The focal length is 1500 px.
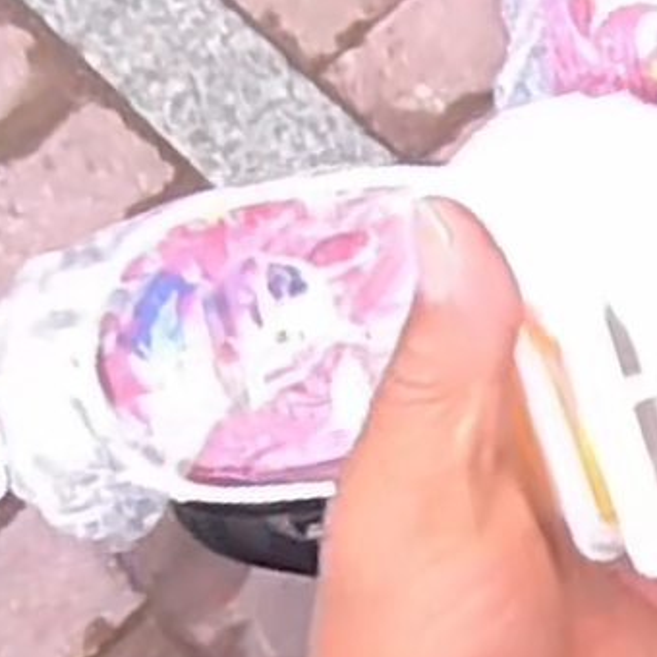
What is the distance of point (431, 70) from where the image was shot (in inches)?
40.78

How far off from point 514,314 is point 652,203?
0.127ft

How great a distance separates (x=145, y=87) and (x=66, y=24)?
8.6cm

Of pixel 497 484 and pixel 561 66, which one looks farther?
pixel 561 66

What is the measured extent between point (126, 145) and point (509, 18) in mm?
282

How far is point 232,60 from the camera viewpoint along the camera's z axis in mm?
1067

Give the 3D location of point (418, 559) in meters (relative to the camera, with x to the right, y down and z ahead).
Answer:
(0.017, 0.043, 0.286)

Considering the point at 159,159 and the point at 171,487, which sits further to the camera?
the point at 159,159

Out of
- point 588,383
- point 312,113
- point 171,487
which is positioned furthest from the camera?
point 312,113

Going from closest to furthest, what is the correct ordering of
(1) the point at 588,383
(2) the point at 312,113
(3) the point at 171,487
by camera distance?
(1) the point at 588,383, (3) the point at 171,487, (2) the point at 312,113

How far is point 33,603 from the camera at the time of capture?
95.6 centimetres

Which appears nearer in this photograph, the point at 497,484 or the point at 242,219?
the point at 497,484

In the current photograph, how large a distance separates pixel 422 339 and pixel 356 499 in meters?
0.034

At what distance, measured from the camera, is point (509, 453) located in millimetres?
299

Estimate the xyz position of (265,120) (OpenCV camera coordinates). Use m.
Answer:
(-0.044, -0.144, 1.045)

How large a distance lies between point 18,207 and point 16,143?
50 mm

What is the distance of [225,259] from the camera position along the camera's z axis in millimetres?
592

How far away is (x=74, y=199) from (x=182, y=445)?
1.736ft

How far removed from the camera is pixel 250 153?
103.9 centimetres

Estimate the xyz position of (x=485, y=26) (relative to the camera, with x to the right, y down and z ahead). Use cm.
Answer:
(11.0, -21.2, 103.7)

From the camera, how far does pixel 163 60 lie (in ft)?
3.534

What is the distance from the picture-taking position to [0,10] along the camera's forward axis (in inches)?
44.15

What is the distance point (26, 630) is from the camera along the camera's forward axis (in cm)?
95.2
